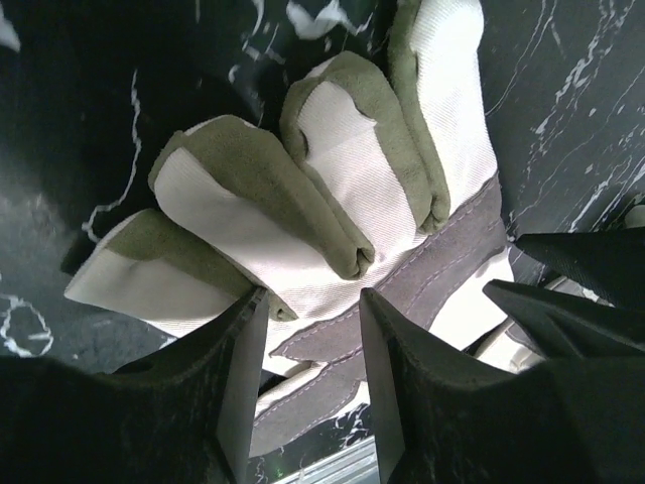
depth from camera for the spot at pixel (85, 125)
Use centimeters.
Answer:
About 9 centimeters.
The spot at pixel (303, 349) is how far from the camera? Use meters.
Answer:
About 0.18 meters.
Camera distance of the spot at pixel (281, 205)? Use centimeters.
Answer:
About 11 centimeters.
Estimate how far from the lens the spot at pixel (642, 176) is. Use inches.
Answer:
About 11 inches.
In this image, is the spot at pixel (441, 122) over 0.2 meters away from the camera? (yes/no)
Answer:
No.
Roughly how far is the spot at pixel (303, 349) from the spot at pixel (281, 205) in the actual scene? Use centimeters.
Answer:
About 9 centimeters.
